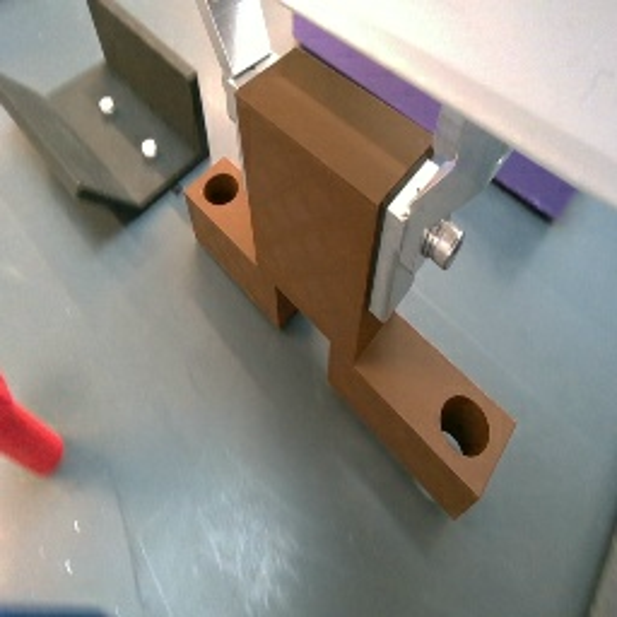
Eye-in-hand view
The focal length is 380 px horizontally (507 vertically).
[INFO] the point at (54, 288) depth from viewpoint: 216 mm.
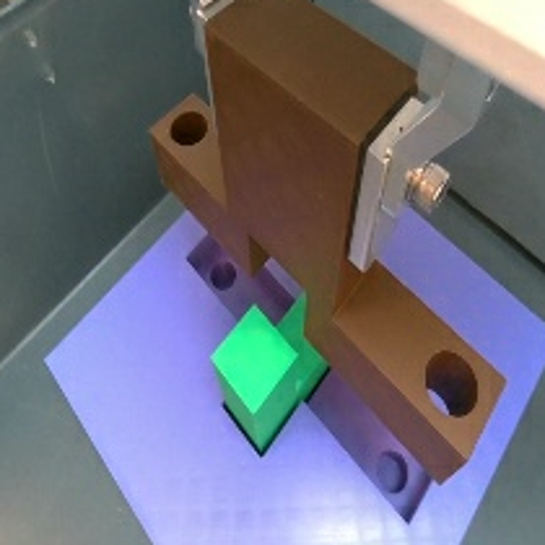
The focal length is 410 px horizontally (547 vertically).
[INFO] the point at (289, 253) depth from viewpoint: 158 mm.
